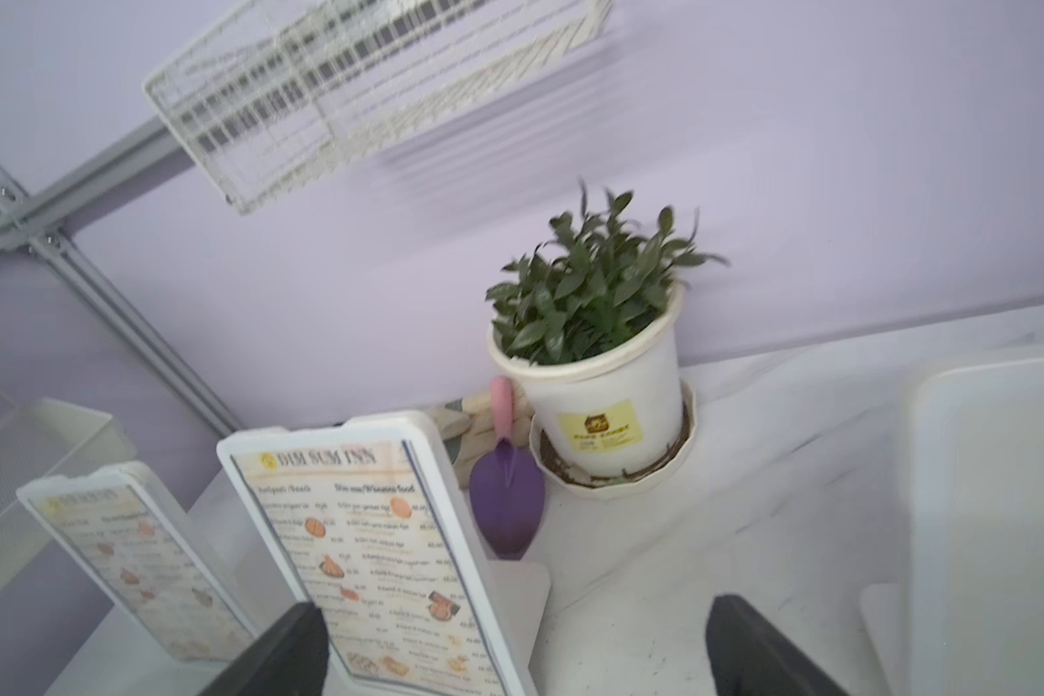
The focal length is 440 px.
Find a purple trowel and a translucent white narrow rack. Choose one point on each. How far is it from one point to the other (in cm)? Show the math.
Purple trowel: pixel (508, 482), depth ≈ 41.5 cm
Translucent white narrow rack: pixel (332, 106), depth ≈ 40.0 cm
Difference in the image plane ≈ 35.7 cm
Depth difference = 41.5 − 40.0 = 1.5 cm
Distance = √(difference in the image plane² + depth difference²) = √(35.7² + 1.5²) = 35.7 cm
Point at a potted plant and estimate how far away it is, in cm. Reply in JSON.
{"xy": [582, 342], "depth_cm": 31.4}
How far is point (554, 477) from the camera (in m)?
0.41
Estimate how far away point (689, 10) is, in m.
0.33
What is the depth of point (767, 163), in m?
0.38
